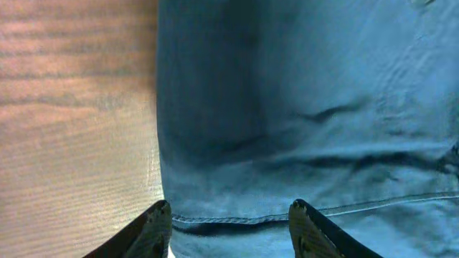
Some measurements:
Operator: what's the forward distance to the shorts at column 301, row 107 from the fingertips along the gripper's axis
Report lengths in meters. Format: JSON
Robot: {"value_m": 0.086}
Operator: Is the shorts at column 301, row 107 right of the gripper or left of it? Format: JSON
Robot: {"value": "right"}
